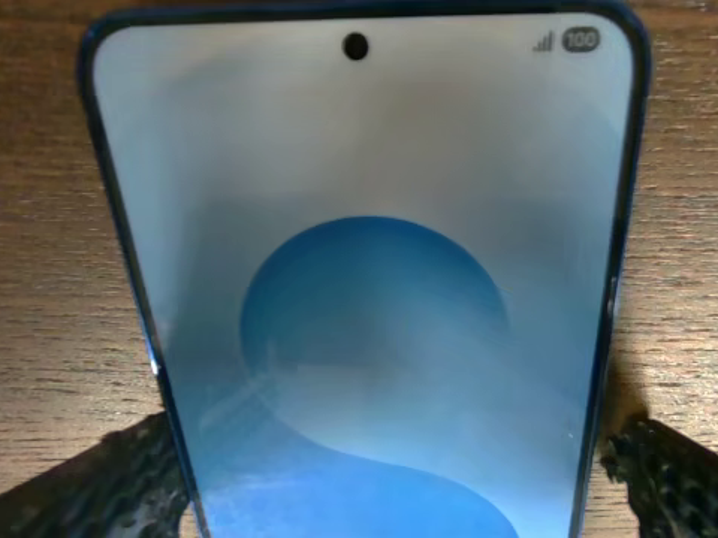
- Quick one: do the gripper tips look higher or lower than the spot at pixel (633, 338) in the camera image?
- lower
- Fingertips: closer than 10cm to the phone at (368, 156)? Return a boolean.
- true
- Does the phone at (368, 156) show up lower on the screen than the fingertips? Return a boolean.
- false
